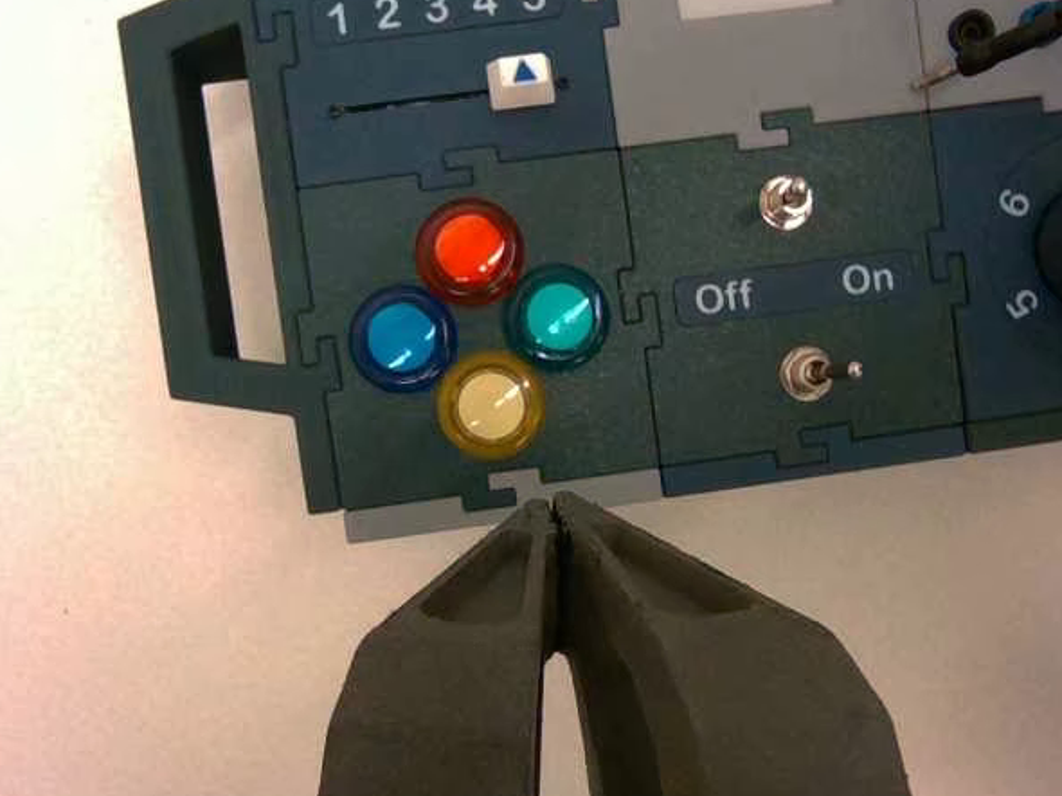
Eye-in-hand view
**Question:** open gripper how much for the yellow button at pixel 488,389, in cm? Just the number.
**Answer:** 3.2

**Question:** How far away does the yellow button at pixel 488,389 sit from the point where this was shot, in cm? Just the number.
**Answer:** 23.7

